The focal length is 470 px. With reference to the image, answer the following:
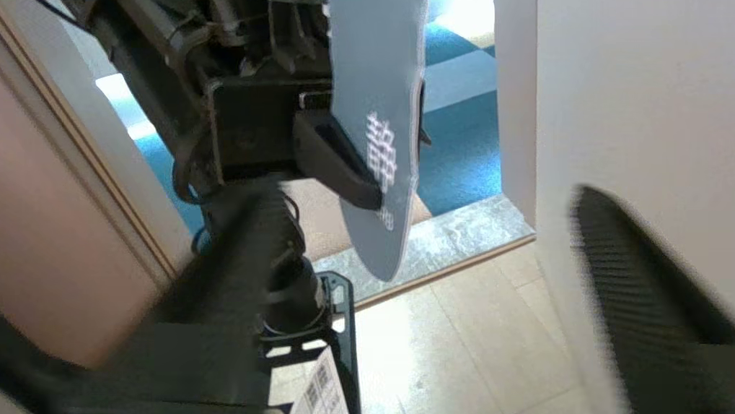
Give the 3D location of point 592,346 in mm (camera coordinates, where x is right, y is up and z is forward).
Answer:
(448, -277, 897)

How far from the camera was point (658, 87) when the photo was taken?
487mm

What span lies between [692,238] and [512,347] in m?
0.694

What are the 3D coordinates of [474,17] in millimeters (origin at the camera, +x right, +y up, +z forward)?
(661, 1154, 2839)

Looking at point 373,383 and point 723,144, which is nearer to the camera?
point 723,144

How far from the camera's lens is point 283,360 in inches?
23.14

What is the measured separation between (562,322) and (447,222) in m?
0.512

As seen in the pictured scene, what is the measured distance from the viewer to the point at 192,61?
334 mm

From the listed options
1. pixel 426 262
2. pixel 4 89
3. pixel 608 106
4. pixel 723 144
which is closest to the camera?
pixel 723 144

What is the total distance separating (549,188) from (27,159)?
1.002m

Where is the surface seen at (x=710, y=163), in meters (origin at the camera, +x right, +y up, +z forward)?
(0.321, 0.041, 0.420)

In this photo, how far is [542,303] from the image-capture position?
1.161 metres

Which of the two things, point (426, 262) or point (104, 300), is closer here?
point (104, 300)

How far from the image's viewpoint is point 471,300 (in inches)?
48.85

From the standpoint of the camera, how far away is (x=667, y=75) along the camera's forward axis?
46.7 centimetres

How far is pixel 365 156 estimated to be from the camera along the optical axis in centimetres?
18.7

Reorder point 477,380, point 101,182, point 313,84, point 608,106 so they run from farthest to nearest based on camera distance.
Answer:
point 477,380 → point 101,182 → point 608,106 → point 313,84

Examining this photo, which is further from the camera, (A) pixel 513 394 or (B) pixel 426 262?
(B) pixel 426 262

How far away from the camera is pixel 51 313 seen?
100.4 cm

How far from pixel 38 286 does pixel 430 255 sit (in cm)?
95.8

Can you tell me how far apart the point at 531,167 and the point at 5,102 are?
108.7cm

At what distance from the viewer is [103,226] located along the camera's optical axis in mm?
931

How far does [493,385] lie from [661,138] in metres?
0.726
